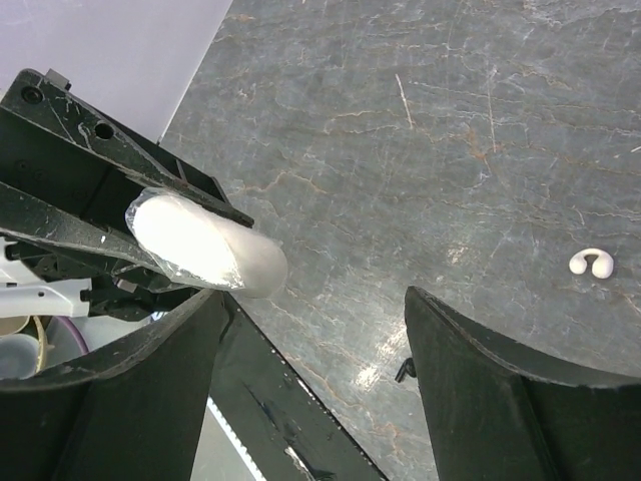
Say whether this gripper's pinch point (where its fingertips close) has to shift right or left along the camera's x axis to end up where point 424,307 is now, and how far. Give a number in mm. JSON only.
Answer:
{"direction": "right", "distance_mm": 35}

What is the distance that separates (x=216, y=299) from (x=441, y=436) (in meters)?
0.08

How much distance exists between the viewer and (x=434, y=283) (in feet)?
1.22

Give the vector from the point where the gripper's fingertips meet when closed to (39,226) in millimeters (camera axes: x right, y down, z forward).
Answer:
(-121, -27, 21)

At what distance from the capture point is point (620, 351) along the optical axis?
0.29 meters

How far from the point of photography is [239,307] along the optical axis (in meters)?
0.50

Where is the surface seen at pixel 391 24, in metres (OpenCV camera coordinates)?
(0.082, -0.245, 0.440)

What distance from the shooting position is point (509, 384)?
2.70 inches

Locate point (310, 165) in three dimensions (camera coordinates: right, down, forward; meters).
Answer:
(-0.009, -0.091, 0.473)

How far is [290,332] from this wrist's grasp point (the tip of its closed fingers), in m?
0.32

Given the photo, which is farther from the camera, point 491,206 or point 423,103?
point 423,103

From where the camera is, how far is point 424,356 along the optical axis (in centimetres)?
12.3

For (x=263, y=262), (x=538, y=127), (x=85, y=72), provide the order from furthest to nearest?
1. (x=85, y=72)
2. (x=538, y=127)
3. (x=263, y=262)

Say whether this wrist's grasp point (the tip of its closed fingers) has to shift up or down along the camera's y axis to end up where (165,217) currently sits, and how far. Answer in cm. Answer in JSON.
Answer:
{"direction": "up", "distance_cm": 2.9}

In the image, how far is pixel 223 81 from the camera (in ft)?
1.94

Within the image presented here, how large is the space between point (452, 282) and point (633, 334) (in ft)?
0.45

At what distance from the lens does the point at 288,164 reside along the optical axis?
49.3 cm

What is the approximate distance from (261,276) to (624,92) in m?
0.34

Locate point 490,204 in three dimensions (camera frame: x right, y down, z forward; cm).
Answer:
(15.5, -3.3, 35.3)

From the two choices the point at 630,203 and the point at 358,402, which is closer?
the point at 630,203

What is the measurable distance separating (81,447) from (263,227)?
17.51 inches

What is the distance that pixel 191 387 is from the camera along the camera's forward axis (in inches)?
4.40

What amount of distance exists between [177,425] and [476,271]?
1.013 ft

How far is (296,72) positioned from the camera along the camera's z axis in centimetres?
50.9

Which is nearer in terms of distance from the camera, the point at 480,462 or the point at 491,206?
the point at 480,462

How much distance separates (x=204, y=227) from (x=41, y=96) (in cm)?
10.7

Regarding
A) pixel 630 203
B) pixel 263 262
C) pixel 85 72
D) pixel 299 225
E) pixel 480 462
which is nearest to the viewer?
pixel 480 462
